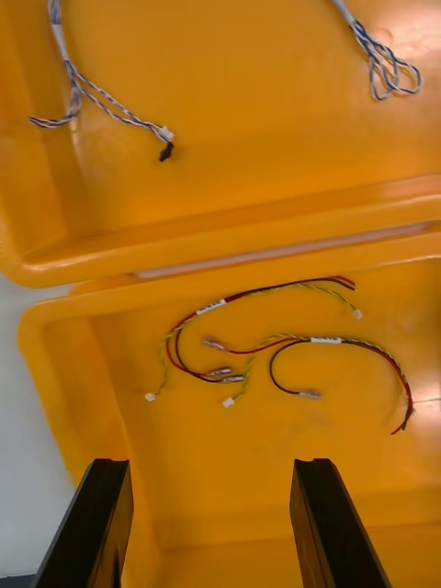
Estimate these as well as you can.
foreground pick, the surface at (269,84) vs the surface at (297,340) ... The surface at (269,84).
spatial distance the surface at (188,519) to the surface at (254,197) ... 30.0 cm.
the surface at (188,519) depth from viewpoint ... 34.2 cm.
farthest of the surface at (175,446) and the surface at (105,249) ... The surface at (175,446).
distance camera to the surface at (327,440) ... 30.9 cm.
the surface at (254,197) z distance from camera ... 25.0 cm.
